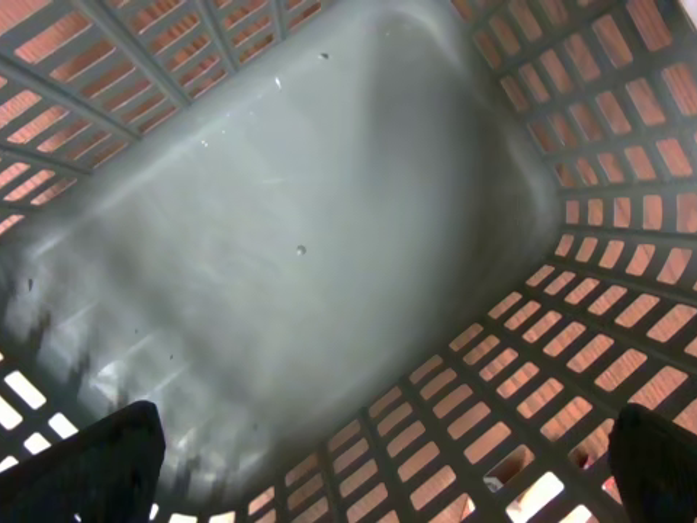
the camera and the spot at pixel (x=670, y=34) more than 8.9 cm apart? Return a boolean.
true
